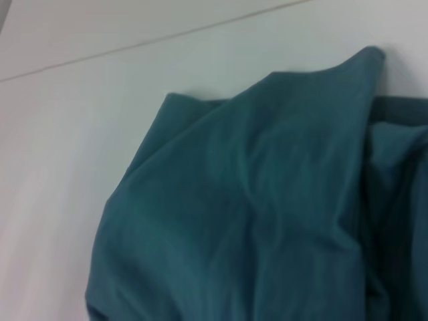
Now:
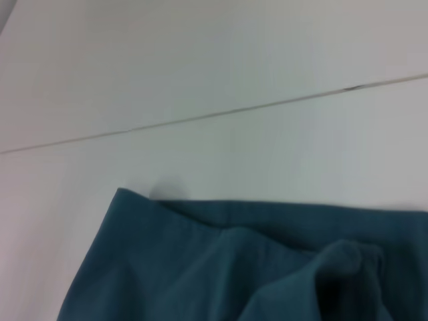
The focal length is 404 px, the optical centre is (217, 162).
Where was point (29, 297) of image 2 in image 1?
[82, 203]
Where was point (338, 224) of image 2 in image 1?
[402, 115]
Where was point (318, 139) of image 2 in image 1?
[381, 26]
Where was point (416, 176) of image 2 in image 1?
out of view
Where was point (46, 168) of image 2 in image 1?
[87, 81]
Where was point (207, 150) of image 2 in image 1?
[254, 50]
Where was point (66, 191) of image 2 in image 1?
[109, 103]
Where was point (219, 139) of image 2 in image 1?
[267, 37]
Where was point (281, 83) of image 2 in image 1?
out of view
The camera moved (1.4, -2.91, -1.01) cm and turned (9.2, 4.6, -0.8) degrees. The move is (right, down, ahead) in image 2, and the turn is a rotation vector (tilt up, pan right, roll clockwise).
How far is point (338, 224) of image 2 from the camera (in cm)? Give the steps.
Same point in image 1: (402, 115)
Lens distortion: small
Corrected for the turn = (402, 115) rotated by (-9.2, -4.6, 0.8) degrees = (363, 183)
Shift in y = 183 - 224 = -41 px
Pixels from centre = 183 - 162 = 21 px
Depth = (focal length × move down - pixels from centre × move ahead) / shift = (404 × (-2.91) - 21 × (-1.01)) / (-41) = (-1175.64 - (-21.21)) / (-41) = -1154.43 / (-41) = 28.2 cm
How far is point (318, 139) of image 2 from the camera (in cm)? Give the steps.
Same point in image 1: (381, 26)
Lens distortion: small
Corrected for the turn = (381, 26) rotated by (-9.2, -4.6, 0.8) degrees = (340, 100)
Shift in y = 100 - 139 = -39 px
Pixels from centre = 100 - 162 = -62 px
Depth = (focal length × move down - pixels from centre × move ahead) / shift = (404 × (-2.91) - (-62) × (-1.01)) / (-39) = (-1175.64 - 62.62) / (-39) = -1238.26 / (-39) = 31.8 cm
